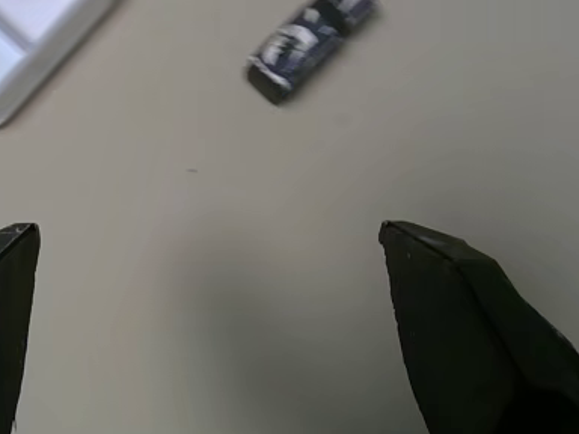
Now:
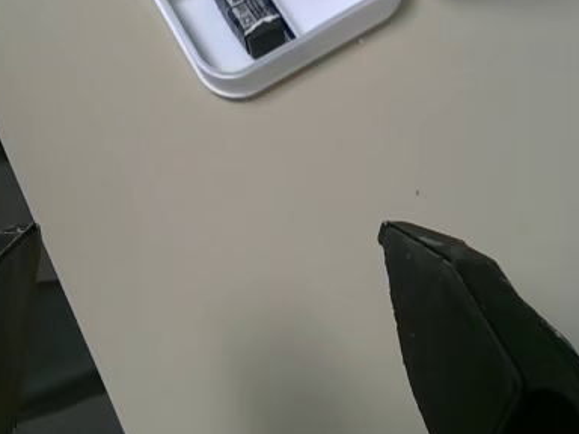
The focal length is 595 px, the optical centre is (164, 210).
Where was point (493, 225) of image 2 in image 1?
[265, 179]
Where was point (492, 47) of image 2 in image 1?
[214, 8]
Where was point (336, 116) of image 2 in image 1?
[94, 118]
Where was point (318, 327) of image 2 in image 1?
[145, 332]
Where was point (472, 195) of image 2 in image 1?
[239, 157]
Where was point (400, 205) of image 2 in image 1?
[180, 188]
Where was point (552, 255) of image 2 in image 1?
[321, 190]
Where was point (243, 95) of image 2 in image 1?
out of view
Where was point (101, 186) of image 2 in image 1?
out of view
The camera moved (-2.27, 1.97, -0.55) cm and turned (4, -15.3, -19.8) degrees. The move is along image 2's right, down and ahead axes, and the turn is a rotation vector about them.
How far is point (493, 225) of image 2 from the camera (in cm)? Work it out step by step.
In image 1: (265, 179)
Lens distortion: small
With the camera's turn undone = (265, 179) rotated by (-4, 15.3, 19.8) degrees = (435, 287)
Parallax in y = 287 - 225 = 62 px
Pixels from centre = 287 - 210 = 77 px
Depth = (focal length × move down - pixels from centre × move ahead) / parallax = (595 × 1.97 - 77 × (-0.55)) / 62 = (1172.15 - (-42.35)) / 62 = 1214.5 / 62 = 19.6 cm
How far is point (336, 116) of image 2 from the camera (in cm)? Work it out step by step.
In image 1: (94, 118)
Lens distortion: small
With the camera's turn undone = (94, 118) rotated by (-4, 15.3, 19.8) degrees = (279, 168)
Parallax in x = 279 - 336 = -57 px
Pixels from centre = 279 - 164 = 115 px
Depth = (focal length × move right - pixels from centre × move ahead) / parallax = (595 × (-2.27) - 115 × (-0.55)) / (-57) = (-1350.65 - (-63.25)) / (-57) = -1287.4 / (-57) = 22.6 cm
